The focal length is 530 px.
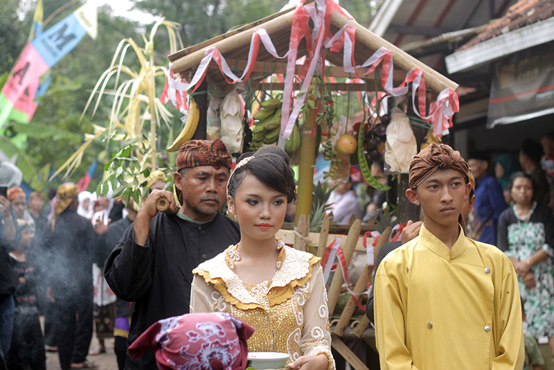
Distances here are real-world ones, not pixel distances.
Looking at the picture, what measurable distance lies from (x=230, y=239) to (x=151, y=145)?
6.66 ft

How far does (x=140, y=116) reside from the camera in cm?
548

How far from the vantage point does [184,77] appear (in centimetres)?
387

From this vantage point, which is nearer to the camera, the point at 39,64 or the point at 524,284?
the point at 524,284

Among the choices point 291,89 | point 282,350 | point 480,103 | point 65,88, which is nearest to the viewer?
point 282,350

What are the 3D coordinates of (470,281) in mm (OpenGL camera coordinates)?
(857, -428, -2348)

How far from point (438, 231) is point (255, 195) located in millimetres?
900

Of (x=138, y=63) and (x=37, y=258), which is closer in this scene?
(x=37, y=258)

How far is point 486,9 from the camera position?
8672mm

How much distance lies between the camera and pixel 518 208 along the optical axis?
5629 mm

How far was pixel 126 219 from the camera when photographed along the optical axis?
6641mm

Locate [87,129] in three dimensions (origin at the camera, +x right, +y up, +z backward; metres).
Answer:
(-5.30, 1.56, -14.84)

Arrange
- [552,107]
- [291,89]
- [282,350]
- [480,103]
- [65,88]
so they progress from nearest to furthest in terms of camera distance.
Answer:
[282,350] → [291,89] → [552,107] → [480,103] → [65,88]

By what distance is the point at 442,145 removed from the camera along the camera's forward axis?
2471mm

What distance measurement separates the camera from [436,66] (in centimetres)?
854

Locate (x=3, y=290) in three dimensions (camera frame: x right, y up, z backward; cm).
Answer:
(-256, -99, -496)

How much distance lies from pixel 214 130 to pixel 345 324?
1670mm

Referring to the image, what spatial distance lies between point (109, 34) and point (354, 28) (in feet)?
58.2

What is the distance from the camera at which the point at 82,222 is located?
22.2 ft

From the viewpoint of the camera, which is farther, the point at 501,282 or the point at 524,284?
the point at 524,284

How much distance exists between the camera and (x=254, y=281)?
2145 millimetres

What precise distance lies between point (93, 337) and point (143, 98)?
5933 millimetres

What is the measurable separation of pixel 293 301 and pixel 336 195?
6.07 m
